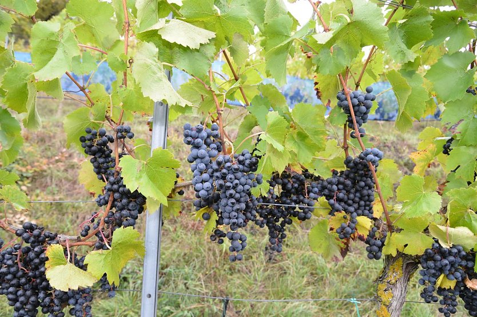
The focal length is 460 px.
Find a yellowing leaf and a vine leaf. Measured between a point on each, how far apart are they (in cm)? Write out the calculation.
Yellowing leaf: pixel (115, 255), depth: about 88.3 cm
Vine leaf: pixel (154, 76), depth: about 81.3 cm
Difference in the image plane: about 33.8 cm
Depth difference = 88.3 - 81.3 = 7.0 cm
Total distance = sqrt(difference in the image plane^2 + depth difference^2) = sqrt(33.8^2 + 7.0^2) = 34.5 cm
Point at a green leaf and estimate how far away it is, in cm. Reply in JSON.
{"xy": [280, 45], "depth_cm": 87.4}
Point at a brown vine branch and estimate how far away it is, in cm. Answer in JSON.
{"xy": [363, 148], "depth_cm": 93.8}
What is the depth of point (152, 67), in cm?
81.3
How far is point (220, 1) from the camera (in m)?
0.885
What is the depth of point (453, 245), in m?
0.912
